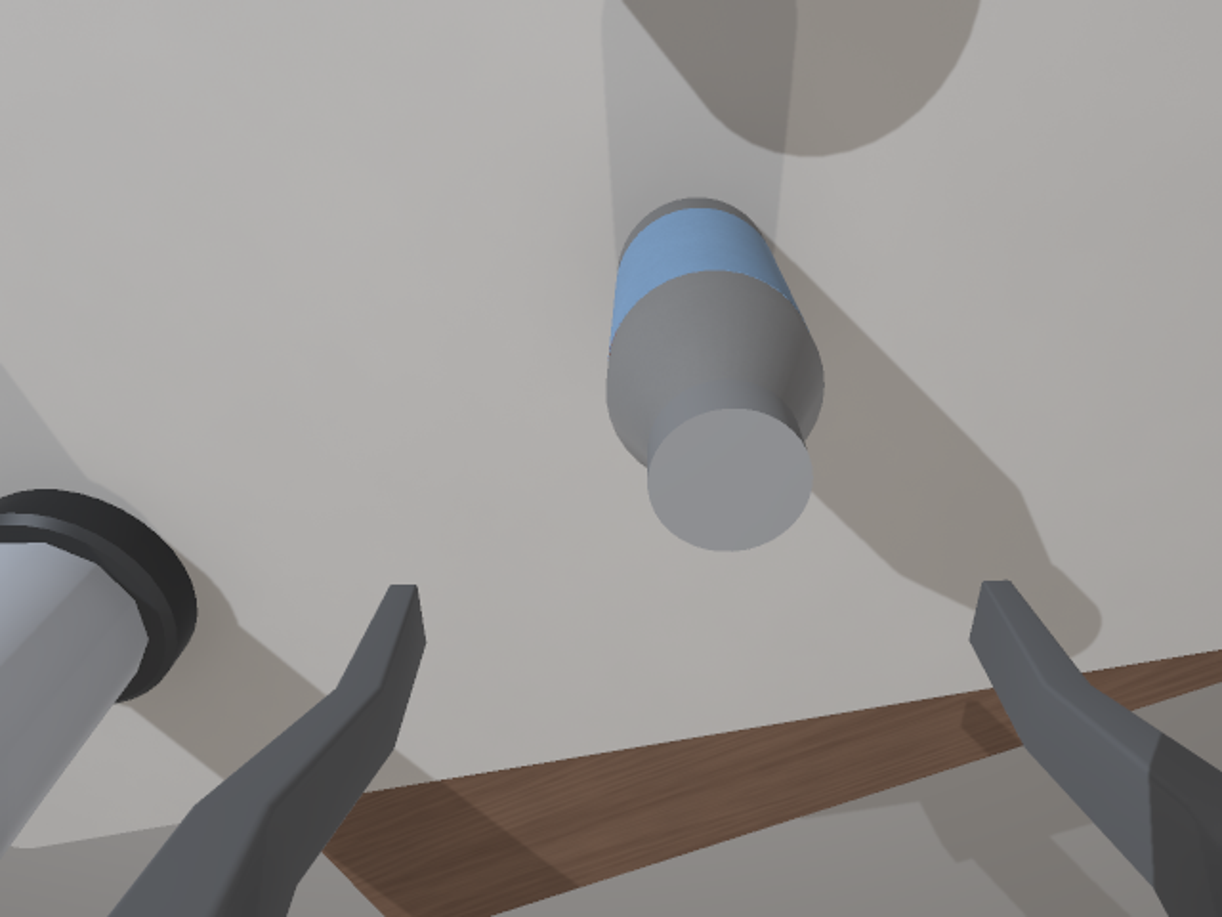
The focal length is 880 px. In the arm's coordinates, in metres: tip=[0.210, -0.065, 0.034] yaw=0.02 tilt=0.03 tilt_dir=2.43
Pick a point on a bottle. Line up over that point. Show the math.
Bottle: pixel (713, 377)
Where the gripper would land: (688, 520)
Offset right in the picture ~ 0.005 m
Offset up in the picture ~ 0.022 m
Picture right, in the arm's axes = (cos(yaw), sin(yaw)) = (cos(0.02), sin(0.02)) = (1.000, 0.020)
Picture up, in the arm's axes = (-sin(yaw), cos(yaw)) = (-0.020, 1.000)
Move = offset right * picture right + offset up * picture up = 0.005 * (1.000, 0.020) + 0.022 * (-0.020, 1.000) = (0.005, 0.022) m
New position = tip + move = (0.210, -0.065) + (0.005, 0.022) = (0.215, -0.043) m
Length of the move = sqrt(0.005**2 + 0.022**2) = 0.023 m
Already lined up (within 0.02 m)? 0.023 >= 0.02, so no
